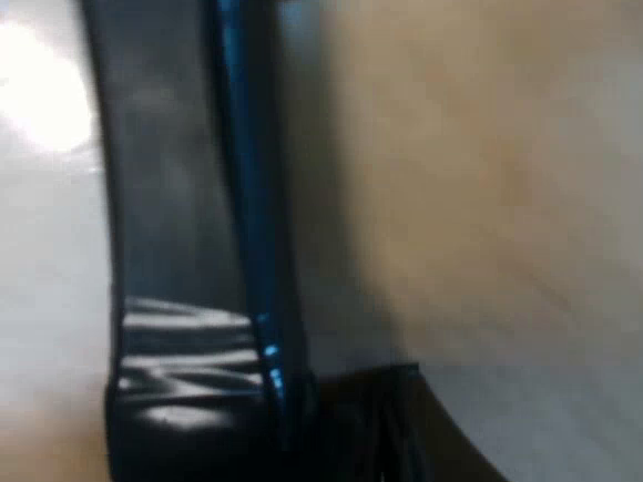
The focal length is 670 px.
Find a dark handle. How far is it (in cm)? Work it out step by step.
Pixel: (189, 270)
Edge pixels: (111, 248), (289, 236)
Size in the image = √((289 − 111)² + (248 − 236)²) = 178 px
Physical size ≈ 2.6 cm
Distance = focal length × physical size ÷ size in the image = 670 × 2.6 ÷ 178 = 9.8 cm
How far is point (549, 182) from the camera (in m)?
0.108
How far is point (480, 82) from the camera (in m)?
0.102
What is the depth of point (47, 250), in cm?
10.7
